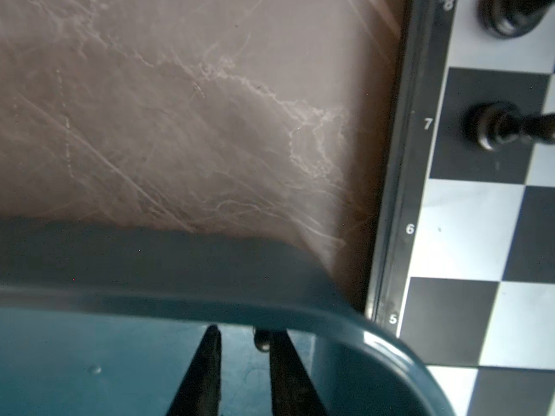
Prompt: In the image, is the board at x=512, y=286 up or down from the black chessman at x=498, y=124? Format: JSON
Response: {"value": "down"}

Prompt: Answer left or right: which side of the black chessman is the hand on in the photo? Format: JSON
Response: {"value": "left"}

Prompt: Answer left or right: which side of the board at x=512, y=286 is the hand on in the photo? Format: JSON
Response: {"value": "left"}

